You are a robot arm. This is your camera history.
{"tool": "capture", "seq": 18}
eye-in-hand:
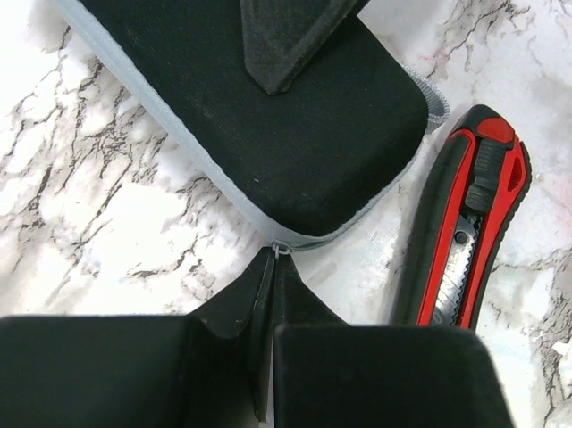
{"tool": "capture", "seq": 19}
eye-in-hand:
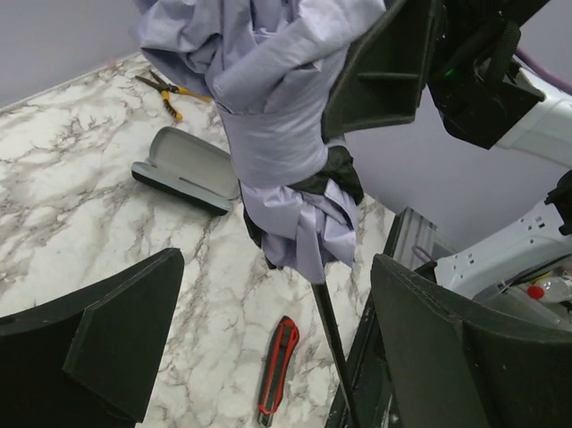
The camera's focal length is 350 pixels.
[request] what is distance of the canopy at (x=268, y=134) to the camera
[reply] 12.6 centimetres
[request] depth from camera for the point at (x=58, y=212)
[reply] 51.9 centimetres
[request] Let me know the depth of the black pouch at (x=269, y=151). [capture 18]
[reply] 10.8 centimetres
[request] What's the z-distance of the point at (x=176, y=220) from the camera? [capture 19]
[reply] 59.4 centimetres
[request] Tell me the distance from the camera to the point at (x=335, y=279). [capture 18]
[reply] 15.5 centimetres
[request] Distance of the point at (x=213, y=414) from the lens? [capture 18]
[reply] 4.8 centimetres
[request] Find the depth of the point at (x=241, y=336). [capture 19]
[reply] 52.7 centimetres
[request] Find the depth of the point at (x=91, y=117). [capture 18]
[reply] 15.4 centimetres
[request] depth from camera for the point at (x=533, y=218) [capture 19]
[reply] 43.6 centimetres
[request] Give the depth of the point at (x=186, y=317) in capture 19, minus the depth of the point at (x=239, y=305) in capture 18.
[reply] 42.3 centimetres
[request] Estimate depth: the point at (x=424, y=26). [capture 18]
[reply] 17.7 centimetres
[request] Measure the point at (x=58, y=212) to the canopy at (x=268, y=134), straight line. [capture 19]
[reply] 51.8 centimetres
